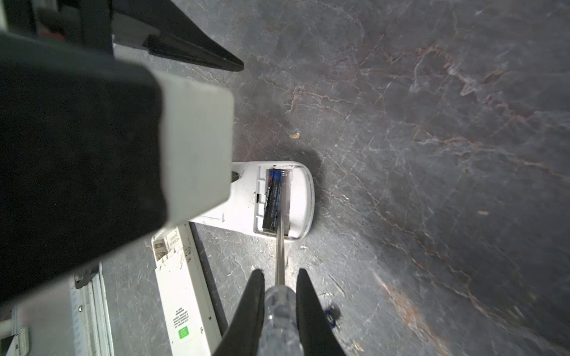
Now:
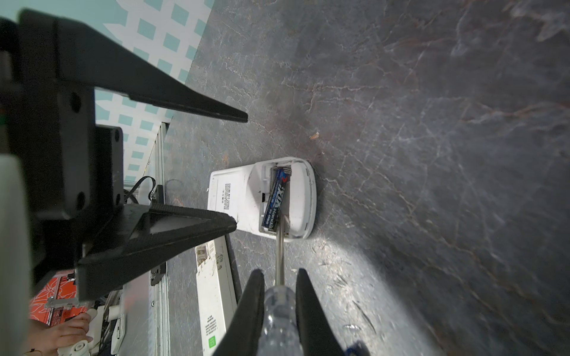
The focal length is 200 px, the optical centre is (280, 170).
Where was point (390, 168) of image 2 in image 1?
[361, 171]
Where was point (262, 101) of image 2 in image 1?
[235, 91]
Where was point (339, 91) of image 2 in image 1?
[320, 99]
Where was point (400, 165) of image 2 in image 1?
[369, 169]
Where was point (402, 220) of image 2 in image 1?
[369, 211]
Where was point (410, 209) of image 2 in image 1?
[375, 203]
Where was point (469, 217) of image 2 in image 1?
[414, 209]
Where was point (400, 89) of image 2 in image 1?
[372, 109]
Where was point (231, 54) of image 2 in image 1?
hidden
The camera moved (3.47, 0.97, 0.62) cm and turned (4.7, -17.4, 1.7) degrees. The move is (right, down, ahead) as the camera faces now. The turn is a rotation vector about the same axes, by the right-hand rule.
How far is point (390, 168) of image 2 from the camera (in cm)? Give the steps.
Match in image 1: (361, 171)
Lens distortion: small
Corrected for the turn = (361, 171) rotated by (-4.7, 17.4, -1.7) degrees = (445, 186)
Shift in x = 445 - 390 = 55 px
Pixels from centre = 445 - 280 = 165 px
Depth = (focal length * move right - pixels from centre * move ahead) / shift = (200 * 3.47 - 165 * 0.62) / 55 = (694 - 102.3) / 55 = 591.7 / 55 = 10.8 cm
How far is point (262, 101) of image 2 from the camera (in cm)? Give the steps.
Match in image 1: (235, 91)
Lens distortion: small
Corrected for the turn = (235, 91) rotated by (-4.7, 17.4, -1.7) degrees = (295, 111)
Shift in x = 295 - 262 = 33 px
Pixels from centre = 295 - 280 = 15 px
Depth = (focal length * move right - pixels from centre * move ahead) / shift = (200 * 3.47 - 15 * 0.62) / 33 = (694 - 9.3) / 33 = 684.7 / 33 = 20.7 cm
